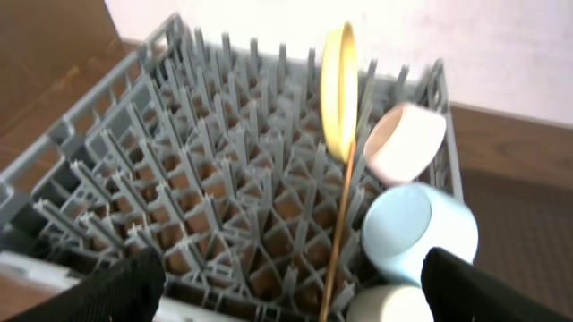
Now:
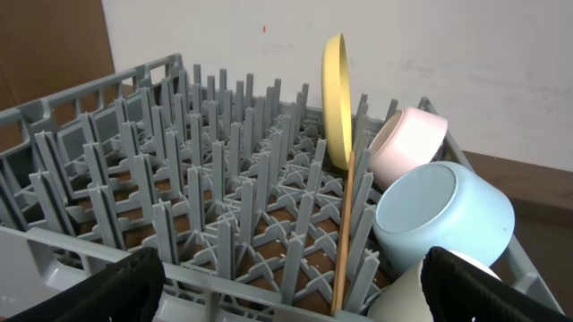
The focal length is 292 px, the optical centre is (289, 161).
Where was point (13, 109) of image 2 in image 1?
[44, 137]
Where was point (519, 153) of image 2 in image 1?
[538, 109]
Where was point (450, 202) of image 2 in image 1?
[422, 239]
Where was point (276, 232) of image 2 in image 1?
[281, 228]
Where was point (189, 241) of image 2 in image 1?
[211, 240]
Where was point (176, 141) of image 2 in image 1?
[188, 157]
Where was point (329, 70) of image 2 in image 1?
[326, 85]
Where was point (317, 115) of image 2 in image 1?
hidden
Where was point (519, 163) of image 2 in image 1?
[535, 120]
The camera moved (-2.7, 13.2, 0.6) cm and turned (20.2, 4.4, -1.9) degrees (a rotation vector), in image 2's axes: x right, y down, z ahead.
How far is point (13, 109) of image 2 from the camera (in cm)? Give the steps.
Match in image 1: (44, 137)
Lens distortion: small
With the camera's turn undone = (44, 137) rotated by (-20.2, -4.4, 1.9) degrees = (-6, 235)
Disparity in y = 235 - 109 = 126 px
Pixels from centre = 235 - 161 = 74 px
Depth = (focal length × move down - pixels from centre × move ahead) / disparity = (292 × 13.2 - 74 × 0.6) / 126 = (3854.4 - 44.4) / 126 = 3810 / 126 = 30.2 cm
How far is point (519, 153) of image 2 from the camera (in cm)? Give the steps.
Match in image 1: (538, 109)
Lens distortion: small
With the camera's turn undone = (538, 109) rotated by (-20.2, -4.4, 1.9) degrees = (502, 221)
Disparity in y = 221 - 153 = 68 px
Pixels from centre = 221 - 161 = 60 px
Depth = (focal length × move down - pixels from centre × move ahead) / disparity = (292 × 13.2 - 60 × 0.6) / 68 = (3854.4 - 36) / 68 = 3818.4 / 68 = 56.2 cm
